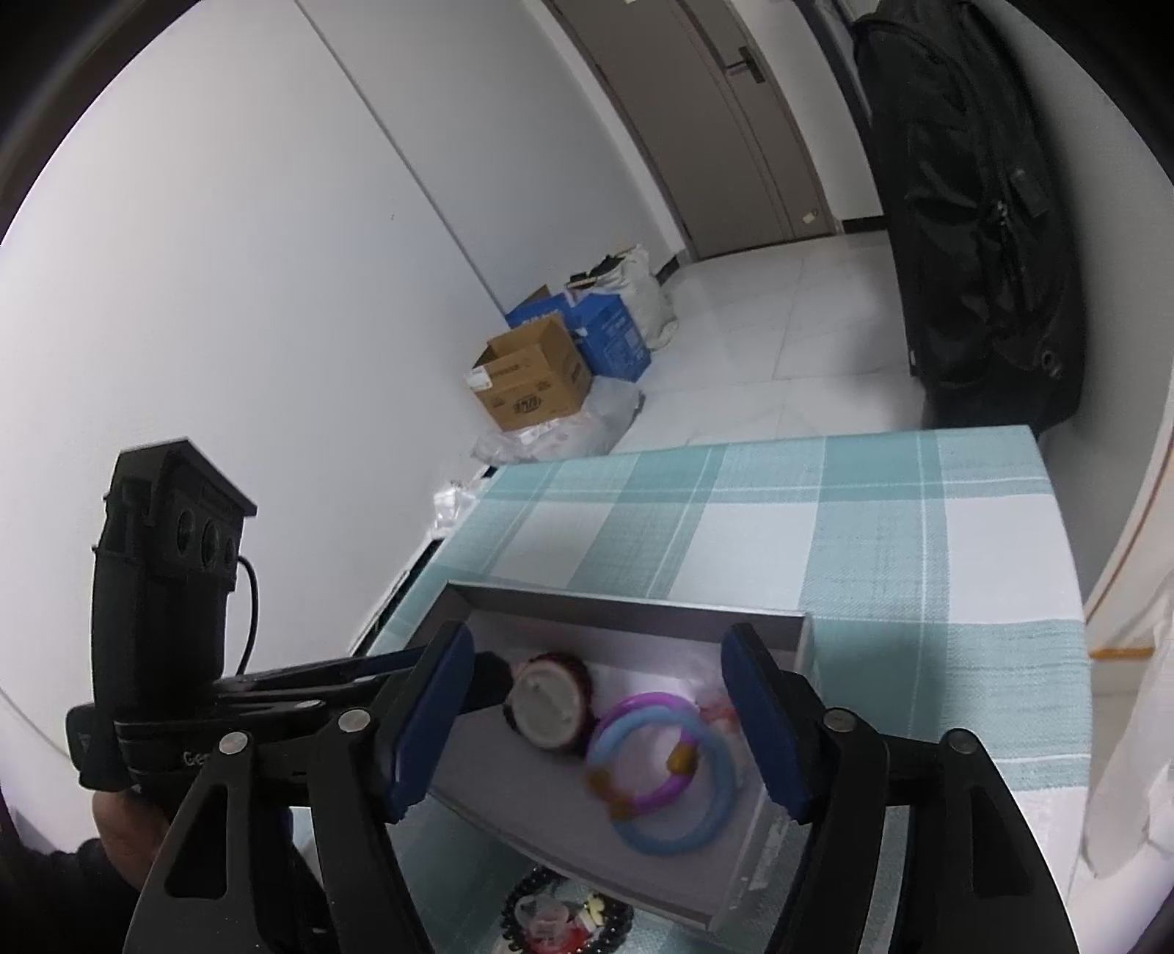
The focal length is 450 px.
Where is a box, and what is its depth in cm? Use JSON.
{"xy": [532, 376], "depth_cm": 109.7}
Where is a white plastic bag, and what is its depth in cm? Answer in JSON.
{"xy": [609, 409], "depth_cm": 117.5}
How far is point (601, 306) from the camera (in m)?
1.273
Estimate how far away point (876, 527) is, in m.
0.199
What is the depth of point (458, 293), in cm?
117.8
